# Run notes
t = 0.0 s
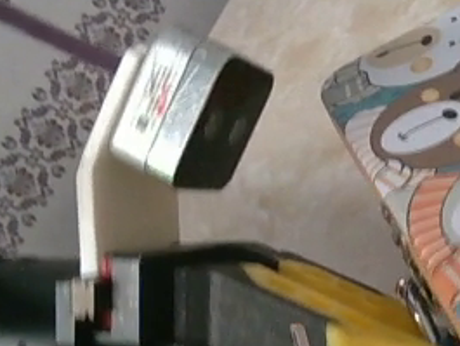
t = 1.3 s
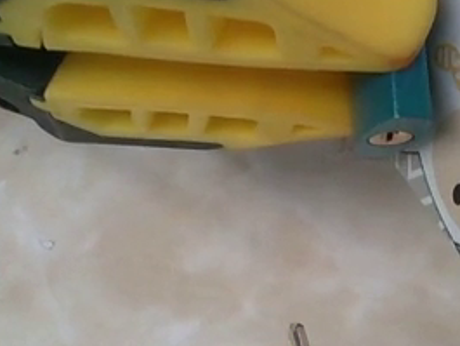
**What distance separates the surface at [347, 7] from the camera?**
103 mm

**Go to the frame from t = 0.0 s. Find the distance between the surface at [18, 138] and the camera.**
751 mm

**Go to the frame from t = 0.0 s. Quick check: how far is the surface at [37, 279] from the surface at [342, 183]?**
226 mm

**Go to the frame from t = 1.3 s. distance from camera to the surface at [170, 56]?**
114 mm

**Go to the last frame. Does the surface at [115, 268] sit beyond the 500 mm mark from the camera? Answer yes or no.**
No

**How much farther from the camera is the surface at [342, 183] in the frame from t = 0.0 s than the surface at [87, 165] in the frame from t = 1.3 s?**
136 mm

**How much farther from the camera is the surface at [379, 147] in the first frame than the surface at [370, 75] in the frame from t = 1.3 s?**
82 mm

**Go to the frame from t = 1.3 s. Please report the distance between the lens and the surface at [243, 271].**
213 mm

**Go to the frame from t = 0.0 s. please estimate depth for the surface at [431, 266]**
154 mm

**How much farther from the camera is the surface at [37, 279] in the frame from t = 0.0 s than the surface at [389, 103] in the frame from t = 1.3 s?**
108 mm

